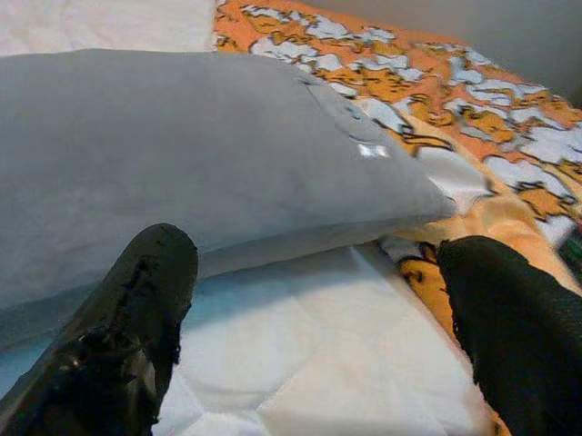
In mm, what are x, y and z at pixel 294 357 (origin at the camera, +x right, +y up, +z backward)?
(4, -100, -264)

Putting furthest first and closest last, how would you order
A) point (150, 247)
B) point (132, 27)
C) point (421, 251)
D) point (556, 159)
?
point (132, 27) > point (556, 159) > point (421, 251) > point (150, 247)

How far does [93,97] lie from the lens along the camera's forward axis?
0.216 meters

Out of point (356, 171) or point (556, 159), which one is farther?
point (556, 159)

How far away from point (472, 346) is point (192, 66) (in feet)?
0.812

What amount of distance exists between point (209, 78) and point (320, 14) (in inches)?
39.92

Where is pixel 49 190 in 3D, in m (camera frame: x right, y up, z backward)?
(-0.119, 0.014, -0.184)

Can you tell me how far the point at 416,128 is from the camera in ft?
1.450

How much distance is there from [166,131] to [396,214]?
6.70 inches

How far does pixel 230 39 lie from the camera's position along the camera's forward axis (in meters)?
0.762

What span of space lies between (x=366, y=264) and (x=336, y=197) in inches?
4.71

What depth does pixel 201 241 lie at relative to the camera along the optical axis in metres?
0.218

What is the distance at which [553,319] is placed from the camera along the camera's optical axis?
0.064 meters

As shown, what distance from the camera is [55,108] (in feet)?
0.672

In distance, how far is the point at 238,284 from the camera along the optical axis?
0.952ft

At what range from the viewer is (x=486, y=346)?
8.0 centimetres

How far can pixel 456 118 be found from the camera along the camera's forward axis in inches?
26.21

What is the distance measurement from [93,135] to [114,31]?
0.618 m

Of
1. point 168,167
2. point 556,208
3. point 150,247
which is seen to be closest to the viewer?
point 150,247

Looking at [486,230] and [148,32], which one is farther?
[148,32]

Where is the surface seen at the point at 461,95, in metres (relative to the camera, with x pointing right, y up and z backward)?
(0.365, 0.257, -0.775)

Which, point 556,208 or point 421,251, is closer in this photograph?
point 421,251

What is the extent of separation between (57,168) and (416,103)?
588 millimetres
